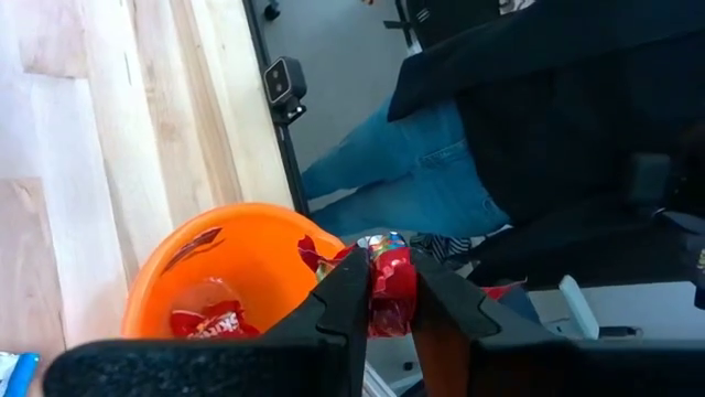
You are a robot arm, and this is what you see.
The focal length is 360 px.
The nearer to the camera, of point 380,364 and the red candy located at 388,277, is the red candy located at 388,277.
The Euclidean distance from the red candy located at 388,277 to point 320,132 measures one hundred sixty-two centimetres.
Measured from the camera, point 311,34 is one hundred seventy-nine centimetres away.
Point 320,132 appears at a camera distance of one hundred sixty-six centimetres.
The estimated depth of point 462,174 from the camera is sixty-six centimetres.
